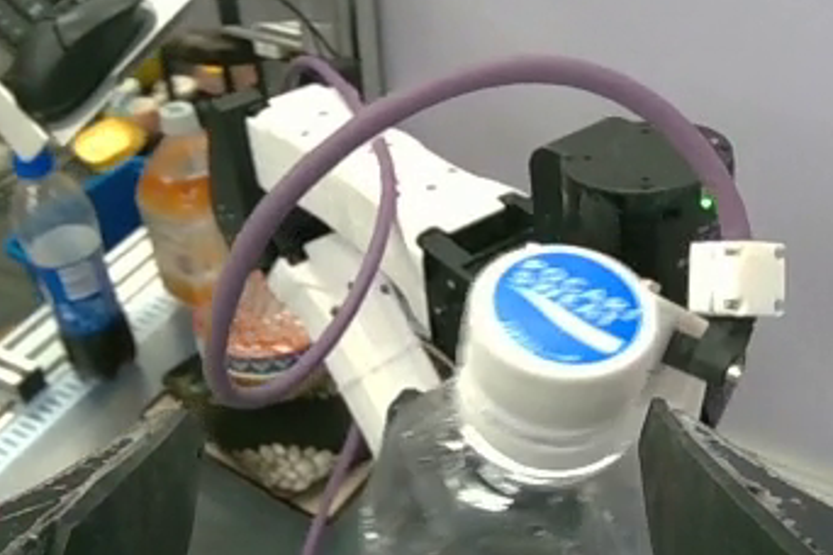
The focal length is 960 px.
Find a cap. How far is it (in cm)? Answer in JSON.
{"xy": [561, 342], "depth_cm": 14.4}
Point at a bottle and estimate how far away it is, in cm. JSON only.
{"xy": [52, 212], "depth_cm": 76.8}
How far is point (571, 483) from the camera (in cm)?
15.9
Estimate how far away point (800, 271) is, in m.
0.733
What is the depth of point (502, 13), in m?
0.728
